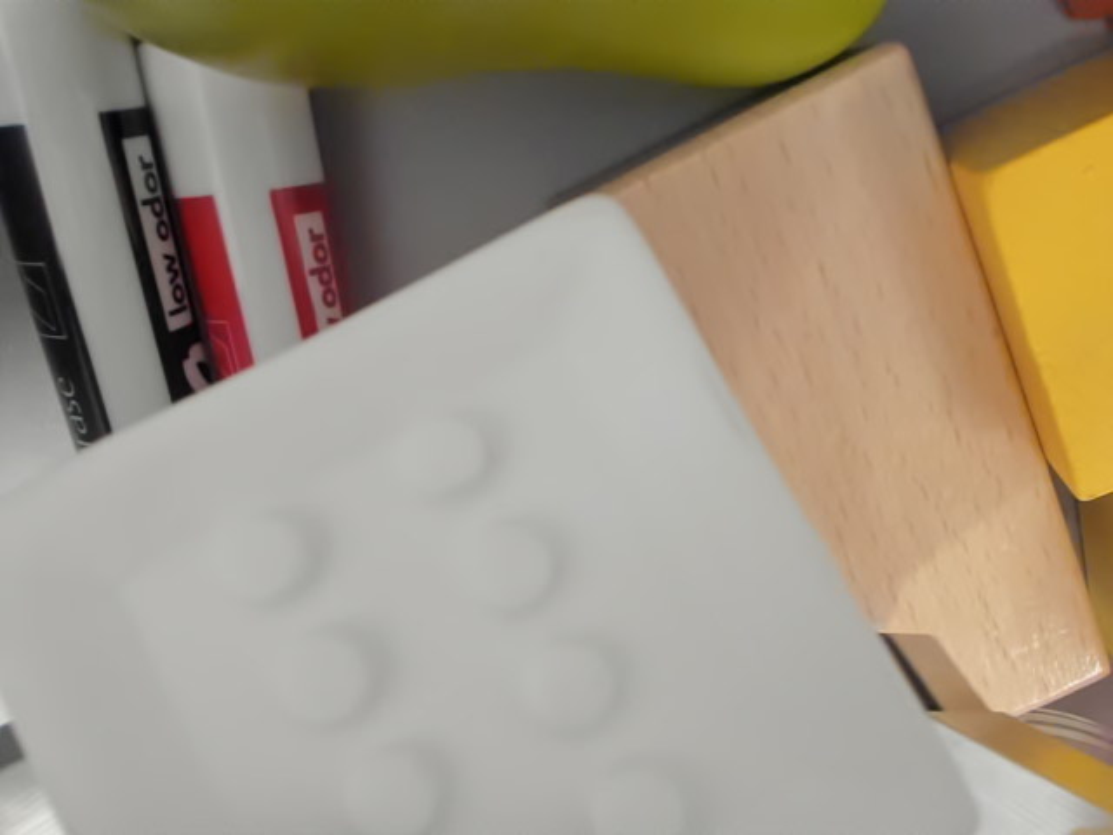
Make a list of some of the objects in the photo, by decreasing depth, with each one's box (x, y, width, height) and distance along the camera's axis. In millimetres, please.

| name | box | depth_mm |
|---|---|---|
| red dry erase marker | [141, 45, 203, 331] | 104 |
| wooden block | [607, 47, 501, 666] | 102 |
| yellow block | [950, 54, 163, 445] | 91 |

